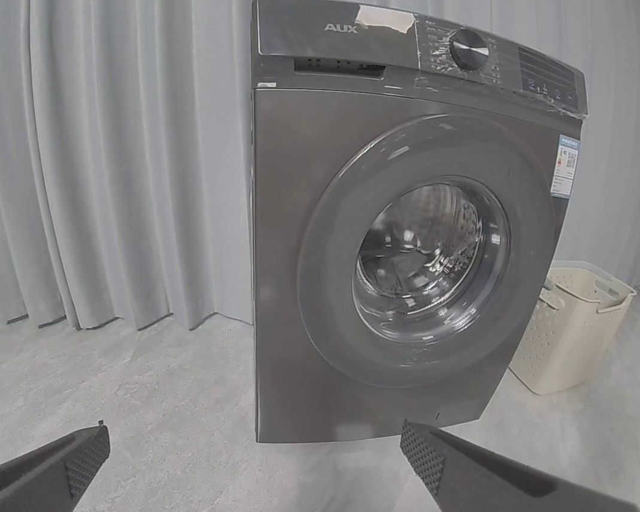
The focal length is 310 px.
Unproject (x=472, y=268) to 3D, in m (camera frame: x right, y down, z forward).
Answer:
(0.309, 0.023, 0.616)

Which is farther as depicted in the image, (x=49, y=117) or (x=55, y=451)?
(x=49, y=117)

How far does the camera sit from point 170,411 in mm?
678

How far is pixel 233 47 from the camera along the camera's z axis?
2.375 feet

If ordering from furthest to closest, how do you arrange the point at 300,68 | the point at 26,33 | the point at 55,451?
the point at 26,33 > the point at 300,68 > the point at 55,451

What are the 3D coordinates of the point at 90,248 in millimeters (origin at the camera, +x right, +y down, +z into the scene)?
(-758, -33, 850)

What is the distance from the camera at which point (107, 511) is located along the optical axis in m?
0.399

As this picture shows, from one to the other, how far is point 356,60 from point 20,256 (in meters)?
1.150

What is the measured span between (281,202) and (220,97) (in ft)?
1.841

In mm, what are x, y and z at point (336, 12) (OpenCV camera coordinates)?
(35, -307, 340)

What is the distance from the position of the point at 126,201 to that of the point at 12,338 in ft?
2.429

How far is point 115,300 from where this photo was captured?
94.8 cm

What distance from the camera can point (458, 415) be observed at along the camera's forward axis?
0.718 m

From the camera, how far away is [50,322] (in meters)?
0.895

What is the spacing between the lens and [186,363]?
85.2 cm

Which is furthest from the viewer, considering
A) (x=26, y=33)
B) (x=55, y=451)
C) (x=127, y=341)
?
(x=127, y=341)

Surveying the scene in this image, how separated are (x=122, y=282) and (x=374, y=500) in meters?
0.964

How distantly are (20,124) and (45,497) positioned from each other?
1133 millimetres

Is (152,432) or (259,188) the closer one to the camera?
(259,188)

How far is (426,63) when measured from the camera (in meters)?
0.379

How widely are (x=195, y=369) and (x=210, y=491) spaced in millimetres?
398

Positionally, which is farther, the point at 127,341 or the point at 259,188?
the point at 127,341

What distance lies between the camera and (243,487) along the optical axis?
20.96 inches
